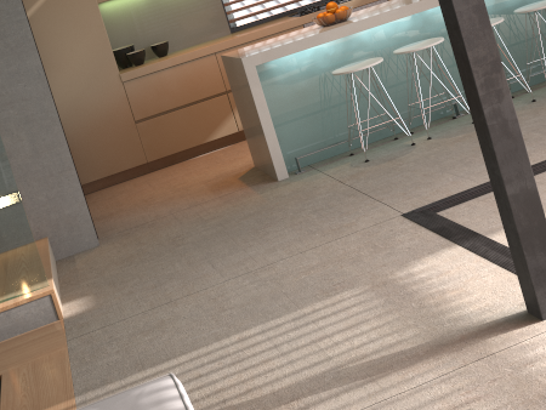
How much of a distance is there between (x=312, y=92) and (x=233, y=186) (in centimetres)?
89

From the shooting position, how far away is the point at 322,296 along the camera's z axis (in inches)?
197

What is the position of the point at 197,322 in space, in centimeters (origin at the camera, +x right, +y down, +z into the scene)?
(-35, 54, 520)

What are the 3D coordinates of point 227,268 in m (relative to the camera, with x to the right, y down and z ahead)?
(-0.24, 0.33, 5.90)

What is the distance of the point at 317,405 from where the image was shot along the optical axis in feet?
12.9

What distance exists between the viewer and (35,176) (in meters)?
7.19

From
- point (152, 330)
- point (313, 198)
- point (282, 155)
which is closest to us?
point (152, 330)

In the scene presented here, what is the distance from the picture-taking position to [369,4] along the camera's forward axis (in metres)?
9.61

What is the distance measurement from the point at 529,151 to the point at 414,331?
2371mm

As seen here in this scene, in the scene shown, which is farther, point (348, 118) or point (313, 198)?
point (348, 118)

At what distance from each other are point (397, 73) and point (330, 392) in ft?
13.8

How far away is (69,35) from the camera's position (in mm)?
9063

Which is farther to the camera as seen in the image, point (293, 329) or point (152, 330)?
point (152, 330)

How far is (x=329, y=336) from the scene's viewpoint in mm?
4506

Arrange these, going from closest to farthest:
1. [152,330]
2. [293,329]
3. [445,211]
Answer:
[293,329], [152,330], [445,211]

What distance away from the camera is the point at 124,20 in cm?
975

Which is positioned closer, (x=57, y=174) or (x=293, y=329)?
(x=293, y=329)

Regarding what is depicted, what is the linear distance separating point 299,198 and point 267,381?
2.74m

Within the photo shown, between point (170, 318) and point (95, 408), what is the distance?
1.92m

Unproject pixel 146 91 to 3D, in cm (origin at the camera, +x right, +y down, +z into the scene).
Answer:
(-110, -98, 929)

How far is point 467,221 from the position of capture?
5.45 meters

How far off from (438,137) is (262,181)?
4.26 feet

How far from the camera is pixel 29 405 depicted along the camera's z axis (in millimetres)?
4836
